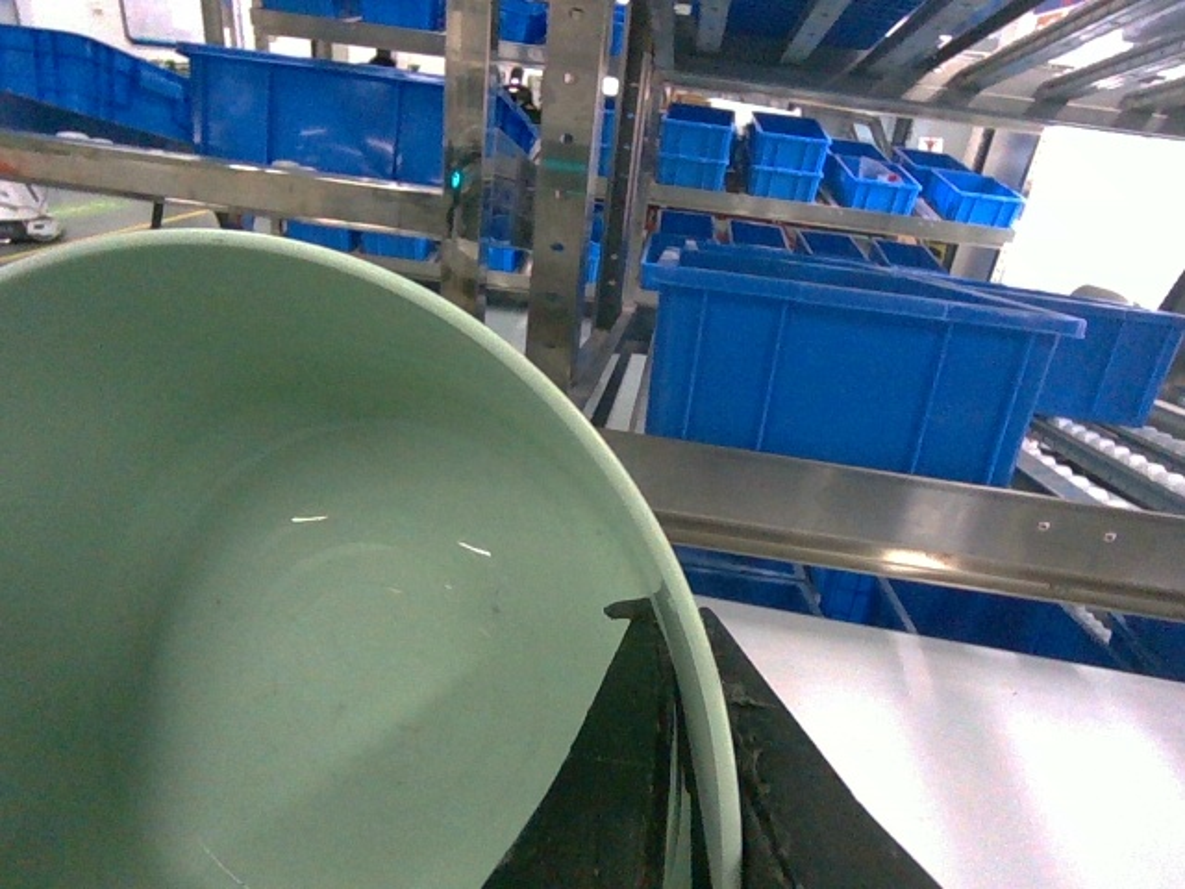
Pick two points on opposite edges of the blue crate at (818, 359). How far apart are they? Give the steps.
Physical size ≈ 31.3 cm
Opposite edges: (656, 334), (1038, 393)
Size in the image = √((1038 − 656)² + (393 − 334)²) = 387 px
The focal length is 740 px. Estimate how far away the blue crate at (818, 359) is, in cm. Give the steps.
Depth = focal length × physical size / size in the image = 740 × 31.3 / 387 = 59.9 cm
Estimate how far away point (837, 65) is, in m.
1.175
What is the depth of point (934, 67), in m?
1.169
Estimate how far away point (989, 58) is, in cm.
110.9
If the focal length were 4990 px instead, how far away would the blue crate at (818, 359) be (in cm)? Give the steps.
Depth = focal length × physical size / size in the image = 4990 × 31.3 / 387 = 403.6 cm
